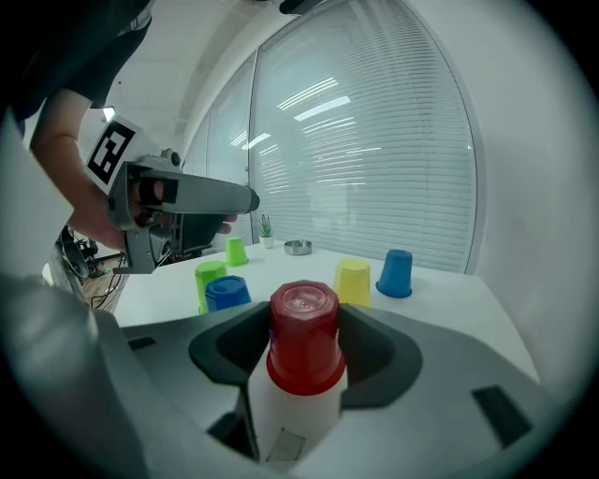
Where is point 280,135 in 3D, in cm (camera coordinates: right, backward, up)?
(-11.2, -62.8, 51.2)

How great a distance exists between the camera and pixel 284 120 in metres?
0.59

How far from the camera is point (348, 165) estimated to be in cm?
46.6

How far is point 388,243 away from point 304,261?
0.29 meters

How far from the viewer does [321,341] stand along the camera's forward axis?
0.07 meters

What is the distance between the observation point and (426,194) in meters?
0.34

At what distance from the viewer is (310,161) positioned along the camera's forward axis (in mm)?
556

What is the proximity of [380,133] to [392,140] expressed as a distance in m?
0.05

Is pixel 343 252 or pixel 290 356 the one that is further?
pixel 343 252

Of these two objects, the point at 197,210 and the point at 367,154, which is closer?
the point at 197,210

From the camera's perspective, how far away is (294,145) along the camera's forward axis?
58.8cm

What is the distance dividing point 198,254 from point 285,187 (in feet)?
3.14

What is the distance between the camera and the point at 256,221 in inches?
33.65

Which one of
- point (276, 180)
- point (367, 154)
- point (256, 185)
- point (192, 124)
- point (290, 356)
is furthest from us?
point (192, 124)

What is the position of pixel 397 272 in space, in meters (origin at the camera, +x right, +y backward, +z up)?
(0.166, -0.216, -0.065)

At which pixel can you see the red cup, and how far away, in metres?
[304,336], 0.073 metres

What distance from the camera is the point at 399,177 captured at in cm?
37.5

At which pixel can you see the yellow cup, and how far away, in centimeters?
[353,282], 17.9 centimeters

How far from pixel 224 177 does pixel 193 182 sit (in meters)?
1.22
